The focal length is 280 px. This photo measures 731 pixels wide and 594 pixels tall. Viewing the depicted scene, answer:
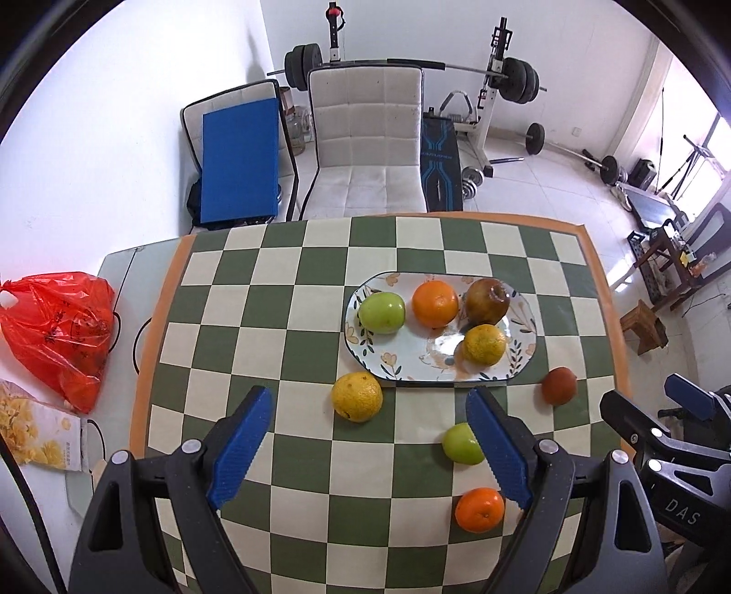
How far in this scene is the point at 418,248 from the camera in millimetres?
457

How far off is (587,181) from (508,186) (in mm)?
1029

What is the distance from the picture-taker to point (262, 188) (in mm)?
838

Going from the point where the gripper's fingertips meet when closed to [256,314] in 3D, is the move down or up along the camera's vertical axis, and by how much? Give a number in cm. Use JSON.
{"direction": "up", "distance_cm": 2.9}

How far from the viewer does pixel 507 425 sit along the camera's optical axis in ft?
0.274

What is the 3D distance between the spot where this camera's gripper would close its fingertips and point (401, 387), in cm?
24.7

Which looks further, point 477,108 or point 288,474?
point 477,108

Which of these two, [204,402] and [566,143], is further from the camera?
[566,143]

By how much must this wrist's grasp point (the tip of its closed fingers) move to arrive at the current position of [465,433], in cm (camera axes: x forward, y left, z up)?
(16.3, -11.5, -11.0)

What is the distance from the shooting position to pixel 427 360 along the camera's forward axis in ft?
1.211

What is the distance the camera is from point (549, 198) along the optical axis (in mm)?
1542

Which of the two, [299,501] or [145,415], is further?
[145,415]

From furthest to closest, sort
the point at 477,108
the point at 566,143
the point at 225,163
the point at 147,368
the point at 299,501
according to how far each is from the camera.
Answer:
the point at 566,143 > the point at 477,108 > the point at 225,163 > the point at 147,368 > the point at 299,501

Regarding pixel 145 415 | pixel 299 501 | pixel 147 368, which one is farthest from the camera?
pixel 147 368

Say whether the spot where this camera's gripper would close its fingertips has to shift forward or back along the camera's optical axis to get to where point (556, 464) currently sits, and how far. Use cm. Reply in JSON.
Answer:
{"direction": "back", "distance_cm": 7.0}

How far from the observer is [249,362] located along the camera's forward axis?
1.257 feet

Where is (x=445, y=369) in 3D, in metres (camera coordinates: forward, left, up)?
(0.357, -0.103, -0.078)

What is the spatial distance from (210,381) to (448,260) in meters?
0.427

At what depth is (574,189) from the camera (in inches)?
63.42

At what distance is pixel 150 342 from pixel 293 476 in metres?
0.351

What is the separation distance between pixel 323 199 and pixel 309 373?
0.735 m

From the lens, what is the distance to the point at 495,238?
0.465 meters

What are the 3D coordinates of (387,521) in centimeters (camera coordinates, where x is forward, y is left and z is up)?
(28.6, -2.5, -27.1)

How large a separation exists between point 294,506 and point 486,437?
0.325 metres

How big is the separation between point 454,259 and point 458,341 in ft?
0.475

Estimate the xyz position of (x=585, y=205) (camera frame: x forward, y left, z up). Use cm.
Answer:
(153.8, -164.5, 79.9)

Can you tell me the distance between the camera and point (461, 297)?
1.329 ft
